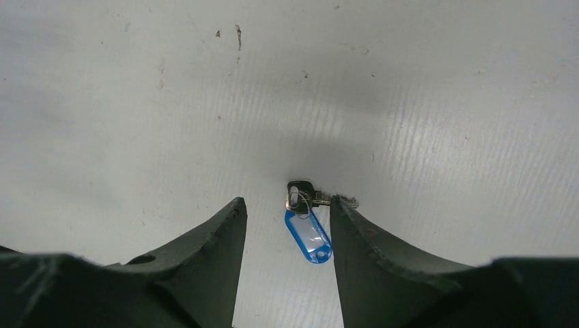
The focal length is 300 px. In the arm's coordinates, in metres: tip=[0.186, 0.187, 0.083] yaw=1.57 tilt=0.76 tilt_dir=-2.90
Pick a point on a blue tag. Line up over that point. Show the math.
Blue tag: pixel (304, 225)
Where the gripper would land: (309, 178)
Offset right in the image ≈ -0.003 m
Offset up in the image ≈ -0.035 m
Image right, in the arm's axes = (cos(yaw), sin(yaw)) = (cos(1.57), sin(1.57)) = (0.001, 1.000)
Image up, in the arm's axes = (-sin(yaw), cos(yaw)) = (-1.000, 0.001)
Move = offset right × image right + offset up × image up = -0.003 × (0.001, 1.000) + (-0.035) × (-1.000, 0.001) = (0.035, -0.003) m
New position = tip + move = (0.186, 0.187) + (0.035, -0.003) = (0.221, 0.184) m
Length of the move = √(0.035² + (-0.003)²) = 0.035 m
Lined up before the move (within 0.02 m)? 0.035 ≥ 0.02, so no
